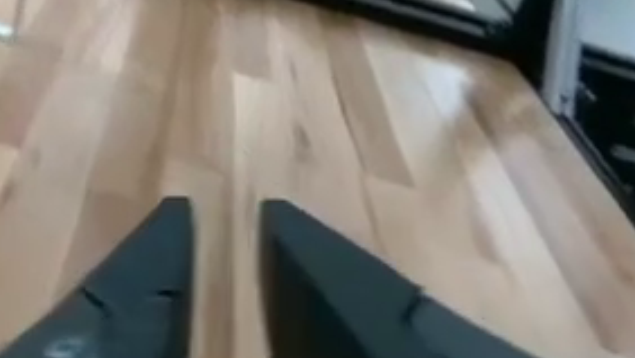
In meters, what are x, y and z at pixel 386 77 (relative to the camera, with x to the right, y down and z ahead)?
(0.060, -0.094, 0.690)

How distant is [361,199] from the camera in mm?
505

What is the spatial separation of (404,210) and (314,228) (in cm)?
42.2

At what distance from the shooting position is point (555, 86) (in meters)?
0.78

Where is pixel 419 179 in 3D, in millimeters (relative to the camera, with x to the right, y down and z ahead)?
(71, -1, 558)

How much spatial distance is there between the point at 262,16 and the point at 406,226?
306mm

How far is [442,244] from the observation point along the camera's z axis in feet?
1.63

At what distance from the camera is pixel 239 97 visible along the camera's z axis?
0.56 meters

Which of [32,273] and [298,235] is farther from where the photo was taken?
[32,273]

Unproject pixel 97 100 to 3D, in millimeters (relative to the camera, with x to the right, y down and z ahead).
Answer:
(-151, -54, 484)

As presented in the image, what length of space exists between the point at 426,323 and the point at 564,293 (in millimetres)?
453

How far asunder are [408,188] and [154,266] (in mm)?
466

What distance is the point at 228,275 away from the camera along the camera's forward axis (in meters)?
0.39

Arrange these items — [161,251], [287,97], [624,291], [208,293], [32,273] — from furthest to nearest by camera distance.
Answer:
1. [287,97]
2. [624,291]
3. [208,293]
4. [32,273]
5. [161,251]

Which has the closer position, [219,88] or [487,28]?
[219,88]

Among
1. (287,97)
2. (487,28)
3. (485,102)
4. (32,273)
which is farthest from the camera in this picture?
(487,28)

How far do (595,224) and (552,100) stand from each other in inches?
8.45

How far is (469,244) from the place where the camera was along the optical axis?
1.672 feet

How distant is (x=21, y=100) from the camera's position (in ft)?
1.48

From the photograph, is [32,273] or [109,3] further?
[109,3]

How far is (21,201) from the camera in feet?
1.23

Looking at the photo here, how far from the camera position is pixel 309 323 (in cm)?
8.2

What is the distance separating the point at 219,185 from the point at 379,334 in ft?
1.28
